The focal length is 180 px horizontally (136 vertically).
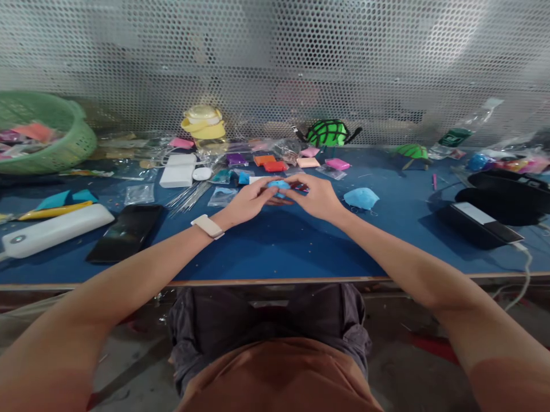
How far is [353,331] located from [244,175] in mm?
601

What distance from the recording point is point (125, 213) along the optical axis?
39.2 cm

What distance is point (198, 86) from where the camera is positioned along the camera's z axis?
590mm

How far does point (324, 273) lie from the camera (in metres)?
0.31

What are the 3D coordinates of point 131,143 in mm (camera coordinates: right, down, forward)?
(-452, -261, 567)

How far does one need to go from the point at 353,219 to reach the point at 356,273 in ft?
0.41

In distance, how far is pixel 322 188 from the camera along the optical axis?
0.32 m

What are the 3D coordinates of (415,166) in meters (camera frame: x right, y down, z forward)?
(0.446, -0.167, 0.564)

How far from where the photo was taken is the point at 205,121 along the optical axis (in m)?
0.50

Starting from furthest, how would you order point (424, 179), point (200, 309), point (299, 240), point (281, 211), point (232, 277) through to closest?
point (424, 179)
point (200, 309)
point (281, 211)
point (299, 240)
point (232, 277)

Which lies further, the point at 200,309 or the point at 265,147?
the point at 265,147

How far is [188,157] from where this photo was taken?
53.0 cm

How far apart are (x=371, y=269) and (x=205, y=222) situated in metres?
0.32

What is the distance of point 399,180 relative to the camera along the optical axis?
52.8 cm

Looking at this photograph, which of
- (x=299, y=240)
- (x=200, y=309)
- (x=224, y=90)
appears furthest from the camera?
(x=224, y=90)

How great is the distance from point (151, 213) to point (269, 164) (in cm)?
34.2

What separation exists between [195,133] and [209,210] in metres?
0.32

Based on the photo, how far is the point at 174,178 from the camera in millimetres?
459

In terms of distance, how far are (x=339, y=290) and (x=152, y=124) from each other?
3.083ft

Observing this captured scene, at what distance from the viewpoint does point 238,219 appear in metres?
0.33

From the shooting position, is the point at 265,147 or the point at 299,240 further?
the point at 265,147

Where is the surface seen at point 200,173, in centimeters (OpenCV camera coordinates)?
(-20.1, -11.7, 48.4)

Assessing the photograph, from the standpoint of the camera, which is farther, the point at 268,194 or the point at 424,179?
the point at 424,179
